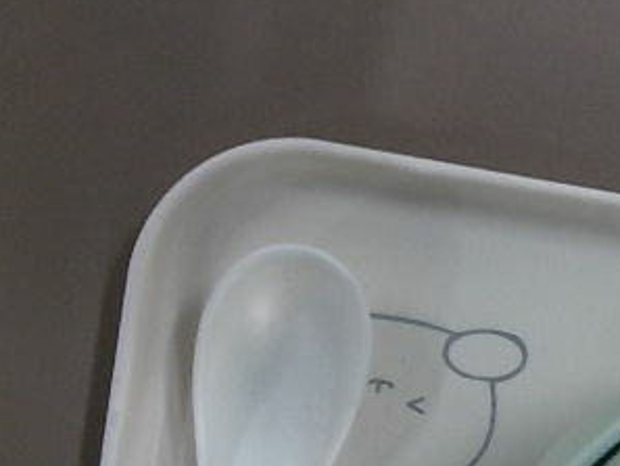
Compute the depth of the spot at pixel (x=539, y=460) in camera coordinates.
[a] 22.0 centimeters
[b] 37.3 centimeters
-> a
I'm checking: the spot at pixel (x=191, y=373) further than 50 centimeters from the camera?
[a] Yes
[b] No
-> b
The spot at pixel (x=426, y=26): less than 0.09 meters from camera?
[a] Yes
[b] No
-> b
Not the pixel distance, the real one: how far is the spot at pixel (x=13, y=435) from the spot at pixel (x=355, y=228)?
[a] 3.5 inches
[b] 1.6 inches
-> a
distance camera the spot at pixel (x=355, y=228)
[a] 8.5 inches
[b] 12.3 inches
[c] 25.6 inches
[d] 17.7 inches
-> a
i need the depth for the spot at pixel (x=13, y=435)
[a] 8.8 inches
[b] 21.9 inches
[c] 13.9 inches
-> a
